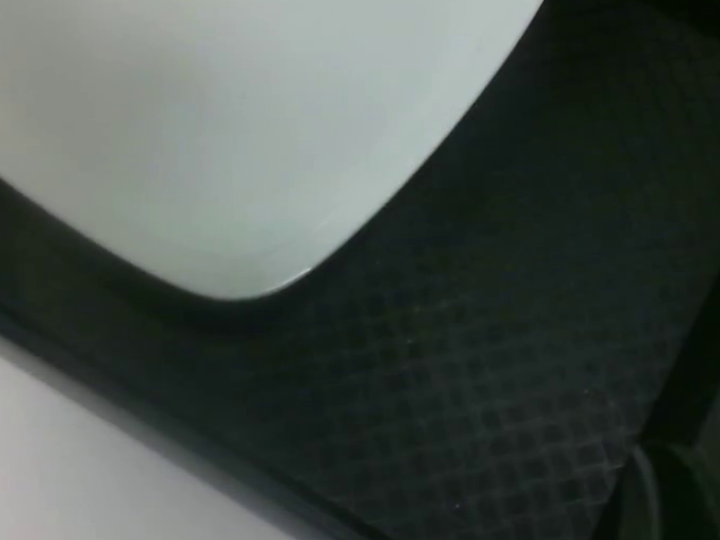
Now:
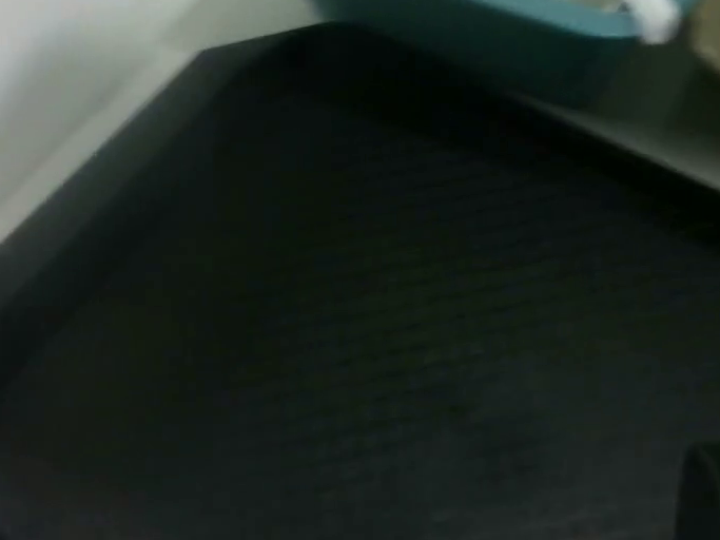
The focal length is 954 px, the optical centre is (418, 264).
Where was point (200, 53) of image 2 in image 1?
out of view
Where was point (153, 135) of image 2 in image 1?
out of view
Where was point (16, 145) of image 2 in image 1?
out of view
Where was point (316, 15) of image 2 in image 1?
out of view
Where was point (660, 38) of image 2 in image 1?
out of view
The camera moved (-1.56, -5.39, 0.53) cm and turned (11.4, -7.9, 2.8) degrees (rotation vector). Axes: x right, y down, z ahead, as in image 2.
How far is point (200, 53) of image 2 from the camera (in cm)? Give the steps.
Match in image 1: out of view, so can't triangulate
Depth by eye ≈ 50.0 cm
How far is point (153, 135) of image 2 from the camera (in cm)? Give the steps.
Match in image 1: out of view, so can't triangulate
Depth by eye ≈ 47.6 cm
